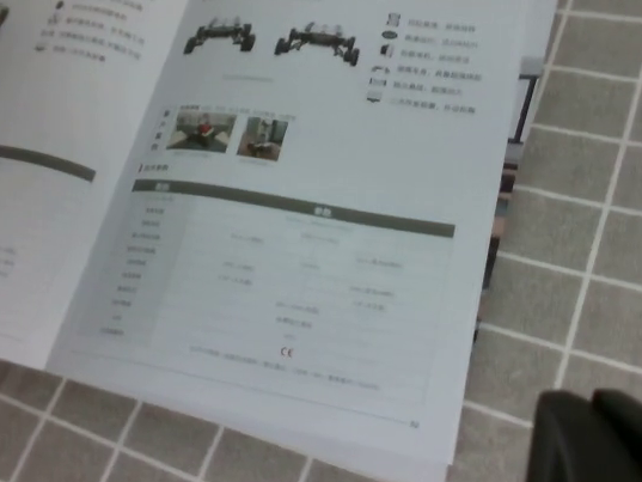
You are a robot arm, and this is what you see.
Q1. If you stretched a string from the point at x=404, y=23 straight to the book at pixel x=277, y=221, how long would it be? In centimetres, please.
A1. around 14.5 cm

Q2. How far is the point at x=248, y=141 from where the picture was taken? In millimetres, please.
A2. around 395 mm

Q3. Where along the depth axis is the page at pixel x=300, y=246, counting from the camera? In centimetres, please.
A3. around 37.3 cm

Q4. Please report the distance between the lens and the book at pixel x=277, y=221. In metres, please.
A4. around 0.376 m

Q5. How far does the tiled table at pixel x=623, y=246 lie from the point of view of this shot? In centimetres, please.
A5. around 36.2 cm

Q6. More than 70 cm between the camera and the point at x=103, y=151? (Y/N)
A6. N

